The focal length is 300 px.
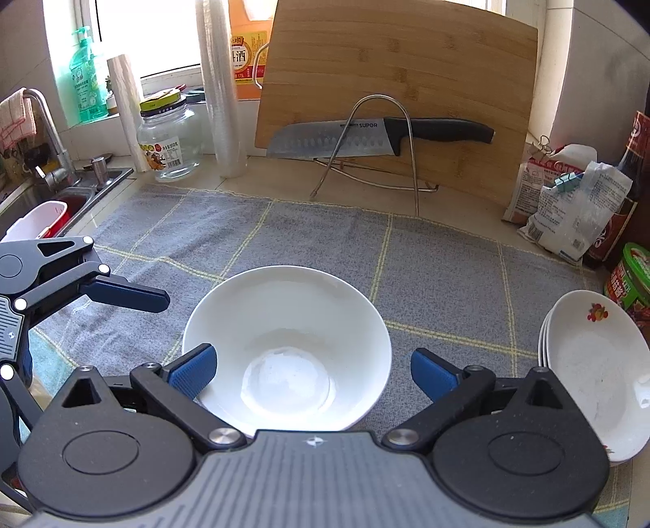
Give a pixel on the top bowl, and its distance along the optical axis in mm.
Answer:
(284, 325), 171 mm

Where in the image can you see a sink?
(48,195)

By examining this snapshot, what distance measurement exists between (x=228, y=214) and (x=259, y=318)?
9.43 inches

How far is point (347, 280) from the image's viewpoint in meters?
0.300

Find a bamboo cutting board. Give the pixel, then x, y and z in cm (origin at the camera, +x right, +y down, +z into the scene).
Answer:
[398,81], at (10.2, -23.4, 30.1)

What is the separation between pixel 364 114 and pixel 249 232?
20.2 centimetres

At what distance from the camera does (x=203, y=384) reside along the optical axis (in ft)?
0.372

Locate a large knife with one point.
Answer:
[366, 136]

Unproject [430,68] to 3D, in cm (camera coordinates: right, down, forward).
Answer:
(13.9, -24.7, 27.9)

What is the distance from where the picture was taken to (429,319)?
26.6 cm

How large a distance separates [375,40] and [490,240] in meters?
0.295

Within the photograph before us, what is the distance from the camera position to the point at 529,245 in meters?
0.338

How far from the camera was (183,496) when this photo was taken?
0.123ft

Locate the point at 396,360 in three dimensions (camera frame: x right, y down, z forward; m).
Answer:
(0.069, 0.070, 0.240)

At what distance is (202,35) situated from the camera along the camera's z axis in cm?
29.3

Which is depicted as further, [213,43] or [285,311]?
[213,43]

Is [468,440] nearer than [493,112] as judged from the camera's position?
Yes

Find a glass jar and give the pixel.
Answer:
(171, 138)

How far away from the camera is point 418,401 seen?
212mm

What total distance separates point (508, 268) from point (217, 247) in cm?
34.6

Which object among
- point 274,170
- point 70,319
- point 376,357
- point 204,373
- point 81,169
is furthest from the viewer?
point 81,169

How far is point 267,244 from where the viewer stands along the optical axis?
34.1cm
